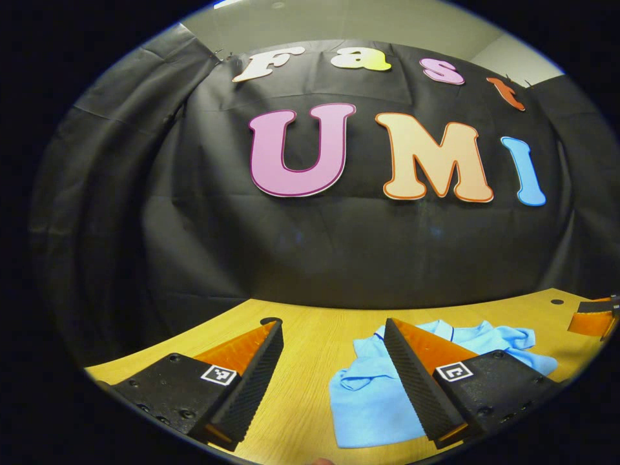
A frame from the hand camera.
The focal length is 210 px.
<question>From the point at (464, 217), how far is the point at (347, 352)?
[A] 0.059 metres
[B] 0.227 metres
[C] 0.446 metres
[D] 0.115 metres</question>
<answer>C</answer>
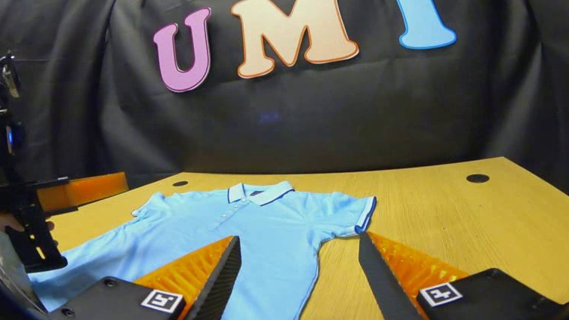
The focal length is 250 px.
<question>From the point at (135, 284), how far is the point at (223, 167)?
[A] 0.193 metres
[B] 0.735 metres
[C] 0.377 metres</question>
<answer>B</answer>
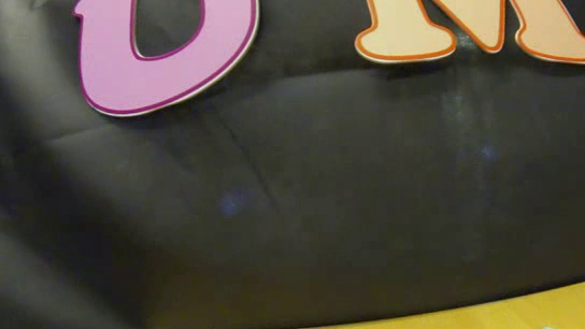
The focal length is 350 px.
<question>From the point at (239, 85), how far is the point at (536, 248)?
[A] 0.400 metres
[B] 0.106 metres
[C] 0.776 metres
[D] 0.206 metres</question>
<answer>A</answer>
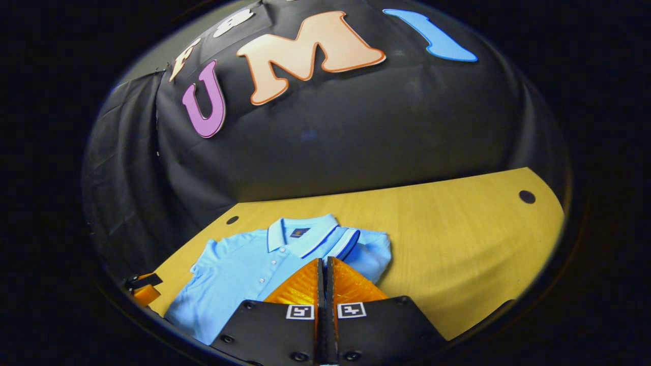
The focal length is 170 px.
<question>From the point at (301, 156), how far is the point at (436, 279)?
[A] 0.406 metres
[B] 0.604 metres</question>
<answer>A</answer>
